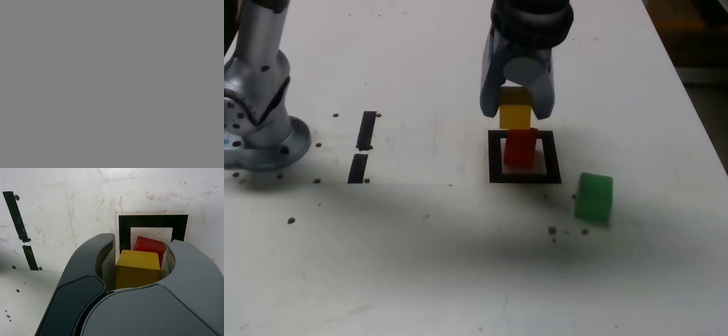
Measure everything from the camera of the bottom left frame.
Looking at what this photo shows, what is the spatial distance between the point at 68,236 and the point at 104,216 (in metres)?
0.071

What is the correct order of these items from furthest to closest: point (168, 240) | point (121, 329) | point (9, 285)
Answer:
point (9, 285) > point (168, 240) > point (121, 329)

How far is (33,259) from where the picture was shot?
26.8cm

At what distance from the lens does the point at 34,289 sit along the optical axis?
0.306 metres

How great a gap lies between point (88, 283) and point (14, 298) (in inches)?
14.10

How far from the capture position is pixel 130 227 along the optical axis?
202mm

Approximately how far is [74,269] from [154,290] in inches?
1.84

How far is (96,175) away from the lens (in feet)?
0.596

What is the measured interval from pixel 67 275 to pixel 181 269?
63mm

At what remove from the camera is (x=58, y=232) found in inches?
9.10

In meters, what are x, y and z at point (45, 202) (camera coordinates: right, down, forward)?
(-0.103, -0.078, 0.213)

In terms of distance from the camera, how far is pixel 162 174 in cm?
16.6

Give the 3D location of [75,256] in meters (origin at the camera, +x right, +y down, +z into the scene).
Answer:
(-0.024, 0.003, 0.092)

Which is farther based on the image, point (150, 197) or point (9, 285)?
point (9, 285)

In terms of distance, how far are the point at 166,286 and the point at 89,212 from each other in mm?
170

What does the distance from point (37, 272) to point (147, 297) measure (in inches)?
10.97

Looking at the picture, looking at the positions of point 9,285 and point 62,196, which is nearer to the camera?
point 62,196

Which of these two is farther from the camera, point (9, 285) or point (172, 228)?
point (9, 285)

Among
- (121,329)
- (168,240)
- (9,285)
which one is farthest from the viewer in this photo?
(9,285)

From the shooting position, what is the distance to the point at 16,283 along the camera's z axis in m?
0.309

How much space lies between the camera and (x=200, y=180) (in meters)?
0.161

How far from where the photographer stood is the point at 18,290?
31.9 centimetres

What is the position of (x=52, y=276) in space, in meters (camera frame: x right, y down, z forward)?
(-0.120, 0.049, 0.278)
